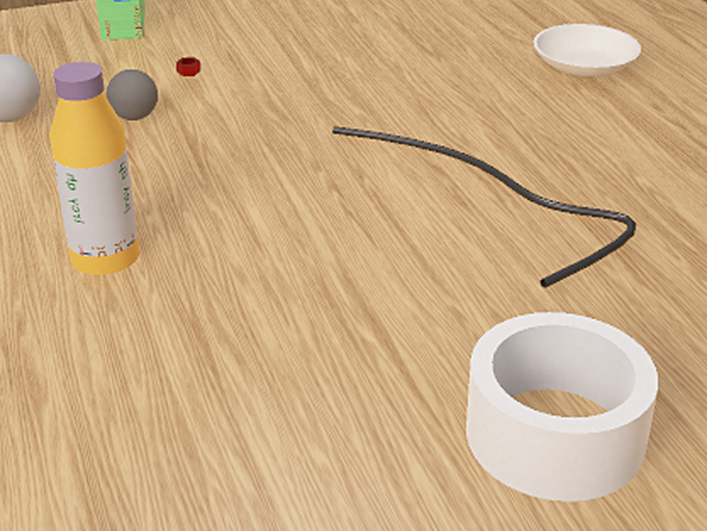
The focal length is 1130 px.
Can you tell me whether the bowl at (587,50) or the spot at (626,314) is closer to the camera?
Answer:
spot at (626,314)
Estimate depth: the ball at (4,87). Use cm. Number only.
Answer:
90.6
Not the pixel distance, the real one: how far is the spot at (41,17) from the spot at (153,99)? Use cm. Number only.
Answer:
27.4
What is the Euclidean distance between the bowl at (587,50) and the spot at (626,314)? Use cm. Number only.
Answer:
39.9
